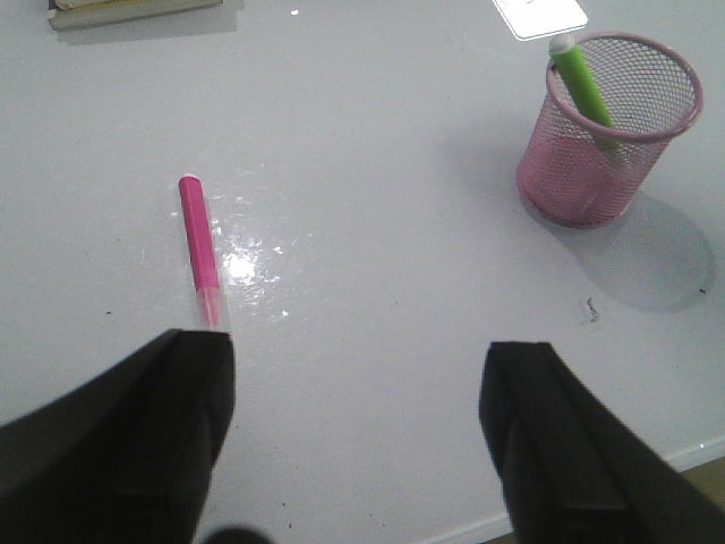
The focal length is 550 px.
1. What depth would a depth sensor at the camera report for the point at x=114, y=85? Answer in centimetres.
47 centimetres
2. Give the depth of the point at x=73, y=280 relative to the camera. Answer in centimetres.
38 centimetres
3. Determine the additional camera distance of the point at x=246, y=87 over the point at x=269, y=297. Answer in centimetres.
10 centimetres
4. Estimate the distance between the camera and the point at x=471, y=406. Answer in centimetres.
33 centimetres
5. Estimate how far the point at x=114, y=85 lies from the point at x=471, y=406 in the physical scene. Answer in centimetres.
38 centimetres
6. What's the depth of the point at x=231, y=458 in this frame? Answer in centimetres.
32 centimetres
